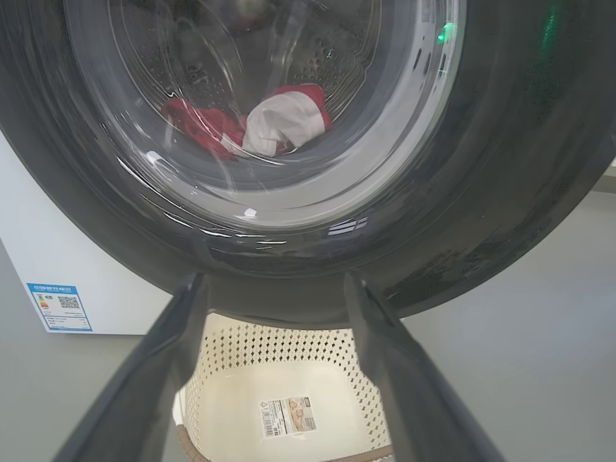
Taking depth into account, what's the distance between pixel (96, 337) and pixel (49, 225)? The direct distance between pixel (96, 337) and pixel (49, 225) works out to 22.3 centimeters.
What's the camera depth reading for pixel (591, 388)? The estimated depth of pixel (591, 388) from the camera is 65.7 centimeters.
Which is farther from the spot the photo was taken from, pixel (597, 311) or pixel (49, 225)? Comparing pixel (597, 311) with pixel (49, 225), the object at greater depth is pixel (597, 311).
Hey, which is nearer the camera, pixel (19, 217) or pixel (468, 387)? Looking at pixel (19, 217) and pixel (468, 387), the camera sits closer to pixel (19, 217).
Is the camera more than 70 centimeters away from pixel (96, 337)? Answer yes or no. No.
